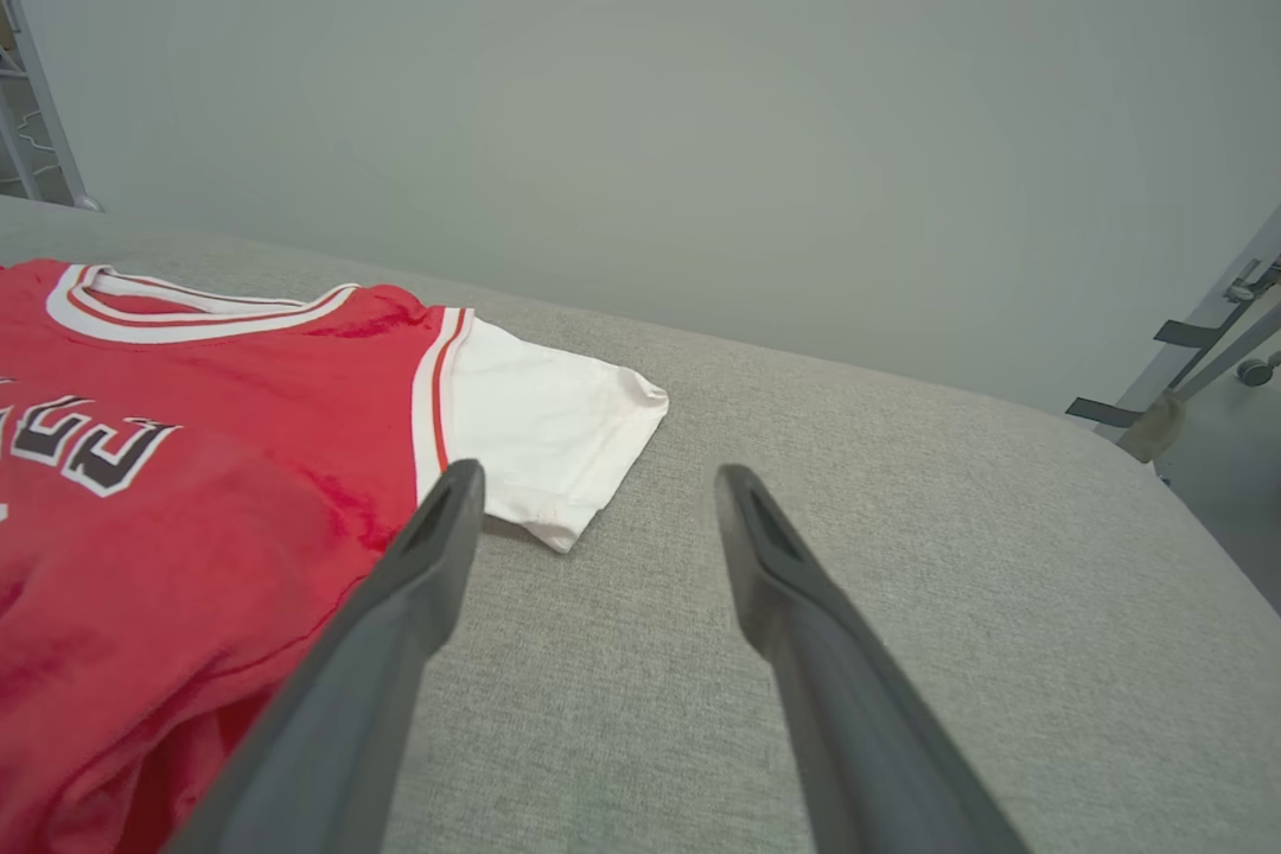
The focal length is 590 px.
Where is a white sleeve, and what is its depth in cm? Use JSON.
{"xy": [556, 413], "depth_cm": 26.5}
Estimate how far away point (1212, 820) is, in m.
0.174
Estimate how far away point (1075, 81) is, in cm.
38.7
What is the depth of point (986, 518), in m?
0.270
